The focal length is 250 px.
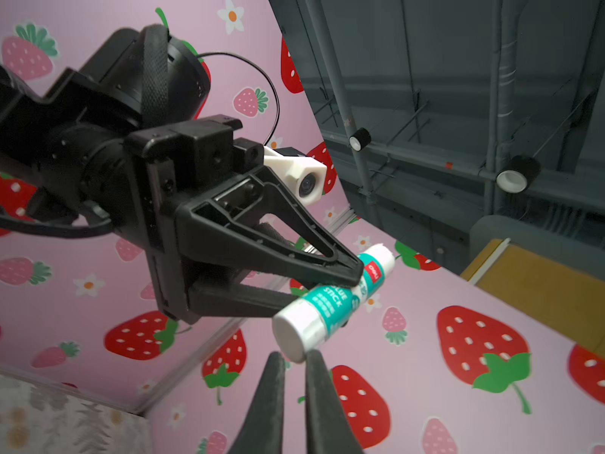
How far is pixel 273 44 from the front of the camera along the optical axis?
24.10 inches

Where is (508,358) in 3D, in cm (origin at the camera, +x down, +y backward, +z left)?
(25.4, -54.8, -42.4)

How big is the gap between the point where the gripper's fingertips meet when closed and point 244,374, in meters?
0.764

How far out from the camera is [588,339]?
4.651ft

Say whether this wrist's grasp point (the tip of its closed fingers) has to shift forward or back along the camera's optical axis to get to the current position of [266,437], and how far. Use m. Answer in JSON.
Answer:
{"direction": "back", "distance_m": 0.035}

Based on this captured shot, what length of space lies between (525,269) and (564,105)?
1139 mm

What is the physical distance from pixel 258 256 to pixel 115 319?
754 millimetres

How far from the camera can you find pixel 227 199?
0.118 m

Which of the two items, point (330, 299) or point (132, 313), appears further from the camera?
point (132, 313)

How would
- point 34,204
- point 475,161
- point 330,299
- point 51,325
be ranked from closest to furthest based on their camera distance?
point 330,299, point 34,204, point 51,325, point 475,161

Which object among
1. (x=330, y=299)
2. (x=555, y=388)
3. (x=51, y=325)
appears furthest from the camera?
(x=51, y=325)

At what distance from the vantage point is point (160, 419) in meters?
0.759

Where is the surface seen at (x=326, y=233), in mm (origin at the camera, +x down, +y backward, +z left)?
(3, -122, -11)

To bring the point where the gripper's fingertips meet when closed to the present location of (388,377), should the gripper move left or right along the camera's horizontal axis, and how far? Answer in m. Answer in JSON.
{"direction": "right", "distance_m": 0.203}

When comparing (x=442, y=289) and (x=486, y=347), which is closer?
(x=486, y=347)

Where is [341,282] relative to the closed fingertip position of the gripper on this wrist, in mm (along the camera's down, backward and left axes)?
(-27, -13, -20)

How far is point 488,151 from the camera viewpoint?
5.546ft

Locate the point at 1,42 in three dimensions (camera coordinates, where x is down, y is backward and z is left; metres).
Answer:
(-0.276, -0.380, 0.485)

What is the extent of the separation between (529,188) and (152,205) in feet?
7.250

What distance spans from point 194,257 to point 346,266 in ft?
0.219

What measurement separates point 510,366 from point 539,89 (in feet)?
7.341

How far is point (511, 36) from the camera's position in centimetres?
123.7

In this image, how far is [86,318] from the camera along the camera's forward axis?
1.998 ft

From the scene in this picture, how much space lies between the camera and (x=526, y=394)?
1.653 feet

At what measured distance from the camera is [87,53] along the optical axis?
441 mm

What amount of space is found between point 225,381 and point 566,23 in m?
2.588

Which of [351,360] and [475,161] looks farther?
[475,161]
